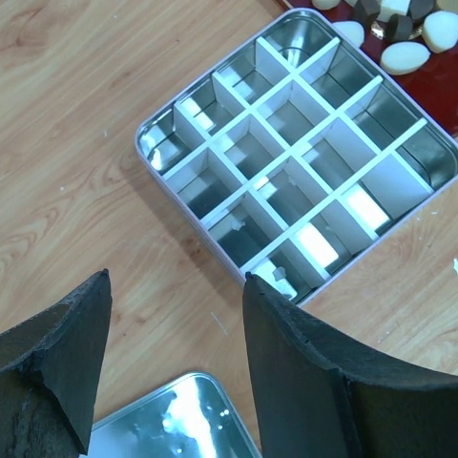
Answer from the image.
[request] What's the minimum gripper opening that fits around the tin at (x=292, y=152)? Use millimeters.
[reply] approximately 183 millimeters
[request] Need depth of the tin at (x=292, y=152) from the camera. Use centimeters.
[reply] approximately 30.7 centimeters
